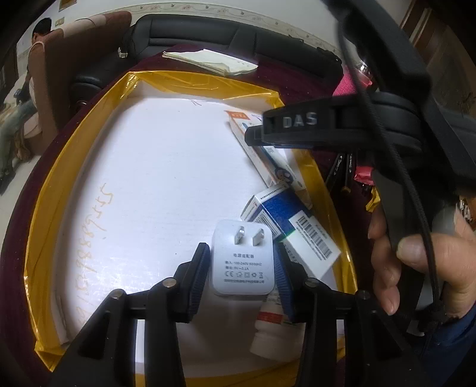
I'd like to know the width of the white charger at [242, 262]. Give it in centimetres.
3.7
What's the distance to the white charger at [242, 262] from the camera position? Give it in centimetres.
9.9
